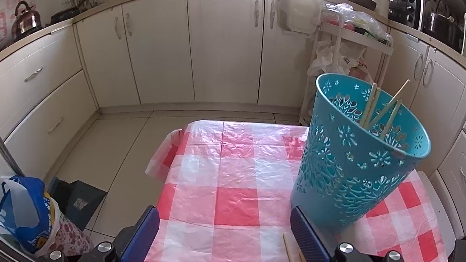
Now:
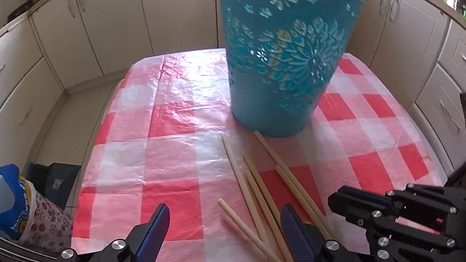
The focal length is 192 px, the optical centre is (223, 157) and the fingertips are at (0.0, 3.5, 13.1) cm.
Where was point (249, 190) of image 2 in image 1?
out of view
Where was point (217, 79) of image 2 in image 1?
[278, 166]
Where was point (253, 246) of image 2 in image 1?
out of view
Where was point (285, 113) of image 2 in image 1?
[341, 224]
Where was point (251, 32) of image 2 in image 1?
[343, 173]
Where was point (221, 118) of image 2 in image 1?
[282, 213]
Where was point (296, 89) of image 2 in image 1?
[357, 212]
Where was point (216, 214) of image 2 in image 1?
out of view
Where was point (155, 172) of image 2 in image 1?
[223, 261]
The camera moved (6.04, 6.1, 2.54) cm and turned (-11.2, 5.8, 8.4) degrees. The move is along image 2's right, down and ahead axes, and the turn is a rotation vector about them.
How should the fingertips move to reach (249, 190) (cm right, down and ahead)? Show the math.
Match in image 1: out of view, so can't triangulate
Depth: about 17.0 cm
Right of the camera = (x - centre x) * depth / focal length = (249 - 223) * 17.0 / 192 = 2.3 cm
Down from the camera = (y - centre y) * depth / focal length = (190 - 157) * 17.0 / 192 = 2.9 cm
From the fingertips = (right, down, depth) - fingertips = (2.3, 2.9, 17.0) - (0.0, 3.5, 13.1) = (2.3, -0.6, 3.9) cm
Is that point where the fingertips would close? no
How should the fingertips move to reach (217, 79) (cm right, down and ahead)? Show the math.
Match in image 1: (278, 166)
Lens distortion: too large to triangulate
Depth: about 26.4 cm
Right of the camera: about -0.9 cm
Down from the camera: about -11.3 cm
From the fingertips = (right, down, depth) - fingertips = (-0.9, -11.3, 26.4) - (0.0, 3.5, 13.1) = (-0.9, -14.8, 13.3) cm
Is that point where the fingertips would close? no
